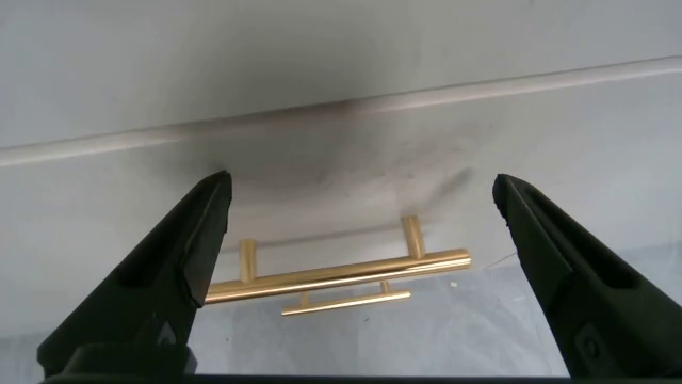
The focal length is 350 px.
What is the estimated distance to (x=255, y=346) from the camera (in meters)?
0.61

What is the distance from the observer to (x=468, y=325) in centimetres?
58.9

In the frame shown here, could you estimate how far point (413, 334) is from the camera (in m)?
0.59

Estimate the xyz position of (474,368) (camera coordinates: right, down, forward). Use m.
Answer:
(0.222, 0.288, 0.561)

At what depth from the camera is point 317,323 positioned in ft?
2.00

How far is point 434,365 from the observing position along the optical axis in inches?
22.53

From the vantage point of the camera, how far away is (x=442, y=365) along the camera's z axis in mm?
571

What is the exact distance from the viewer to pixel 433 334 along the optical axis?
58.9cm

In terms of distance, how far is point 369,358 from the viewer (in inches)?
23.01

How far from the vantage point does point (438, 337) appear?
58.7 centimetres
